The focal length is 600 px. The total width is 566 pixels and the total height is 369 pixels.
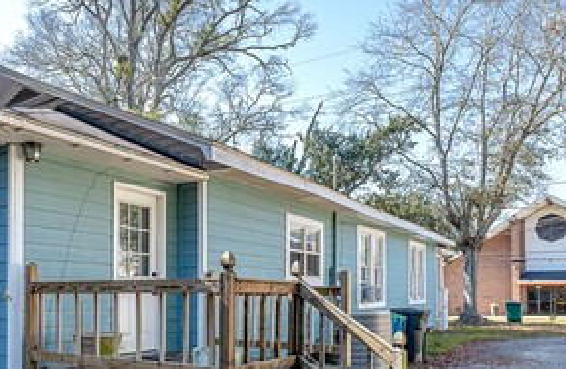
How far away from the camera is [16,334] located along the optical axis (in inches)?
223

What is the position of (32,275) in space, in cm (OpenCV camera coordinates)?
(-248, 90, 569)

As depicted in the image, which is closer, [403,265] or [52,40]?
[403,265]

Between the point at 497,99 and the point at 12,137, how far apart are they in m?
21.5

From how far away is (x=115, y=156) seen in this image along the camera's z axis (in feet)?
21.4

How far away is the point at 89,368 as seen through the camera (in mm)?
5406

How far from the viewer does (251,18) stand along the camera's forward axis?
2444cm

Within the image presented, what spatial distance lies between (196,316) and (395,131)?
20016mm

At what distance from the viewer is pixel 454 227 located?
25303mm

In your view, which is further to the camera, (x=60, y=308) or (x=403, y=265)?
(x=403, y=265)

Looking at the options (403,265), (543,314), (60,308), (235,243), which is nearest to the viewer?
(60,308)

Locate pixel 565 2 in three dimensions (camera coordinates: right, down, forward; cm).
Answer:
(941, -597, 2190)

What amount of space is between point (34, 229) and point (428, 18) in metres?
21.3

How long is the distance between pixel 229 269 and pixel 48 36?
21887 millimetres

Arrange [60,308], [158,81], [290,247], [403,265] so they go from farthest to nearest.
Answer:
[158,81] → [403,265] → [290,247] → [60,308]

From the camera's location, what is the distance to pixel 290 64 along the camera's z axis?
25145 millimetres

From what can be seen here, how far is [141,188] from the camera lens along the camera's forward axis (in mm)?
7369

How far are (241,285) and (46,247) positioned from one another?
2.48m

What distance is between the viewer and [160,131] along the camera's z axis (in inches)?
284

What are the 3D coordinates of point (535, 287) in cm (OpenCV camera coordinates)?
(1452, 608, 3545)

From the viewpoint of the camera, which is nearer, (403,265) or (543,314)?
(403,265)

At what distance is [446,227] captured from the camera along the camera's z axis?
28039 millimetres

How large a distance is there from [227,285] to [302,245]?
20.1ft
